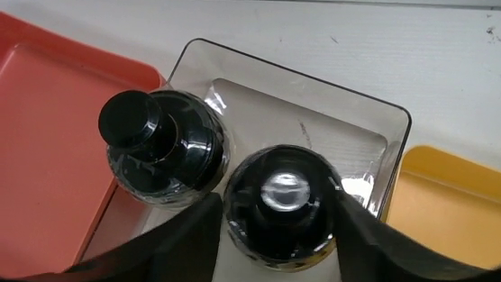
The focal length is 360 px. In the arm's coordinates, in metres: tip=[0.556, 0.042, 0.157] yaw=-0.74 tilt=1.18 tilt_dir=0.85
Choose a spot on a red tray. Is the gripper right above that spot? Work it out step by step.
Red tray: at (57, 80)
Spot straight below the gripper: (277, 199)
Gap right in the image ≈ -0.202 m
Gap up in the image ≈ 0.126 m
Image right, in the arm's axes = (cos(yaw), sin(yaw)) = (cos(-0.74), sin(-0.74)) = (0.738, -0.674)
Image up, in the arm's axes = (-sin(yaw), cos(yaw)) = (0.674, 0.738)
Move = gap right × image right + gap up × image up = -0.202 × (0.738, -0.674) + 0.126 × (0.674, 0.738) = (-0.064, 0.229) m
New position = tip + move = (0.556, 0.042) + (-0.064, 0.229) = (0.492, 0.271) m
Length of the move = √((-0.064)² + 0.229²) = 0.238 m
Lined up (within 0.02 m)? 0.238 ≥ 0.02, so no
